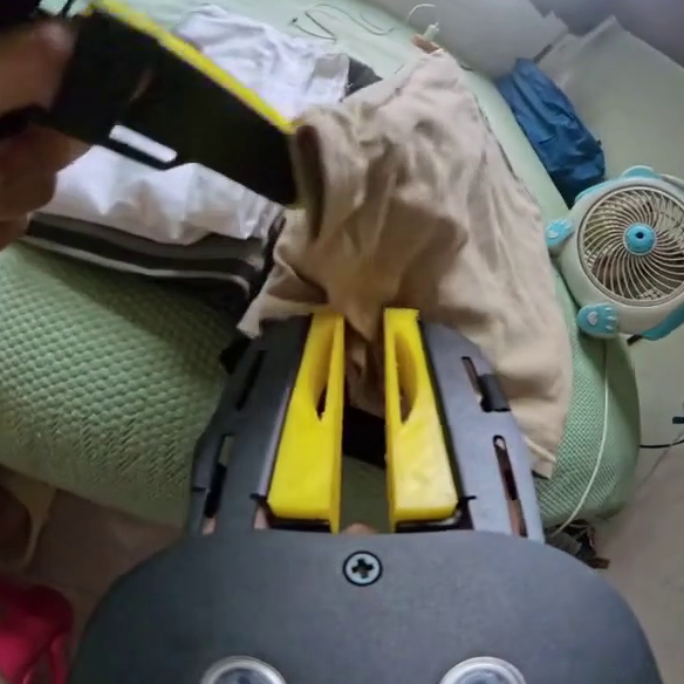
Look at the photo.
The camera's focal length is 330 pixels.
How much farther from the viewer is pixel (486, 65) than pixel (209, 491)? No need to be exact. Tell me briefly.
Answer:
86 centimeters, approximately.
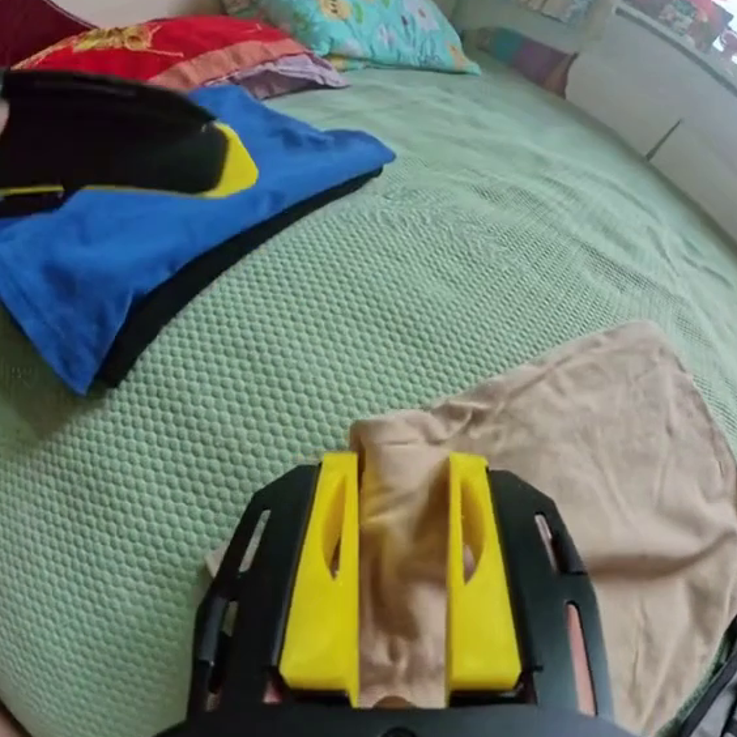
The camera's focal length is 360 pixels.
How much farther from the viewer is pixel (450, 166) than pixel (111, 549)? No need to be exact. Tell me briefly.
Answer:
23 centimeters, approximately.
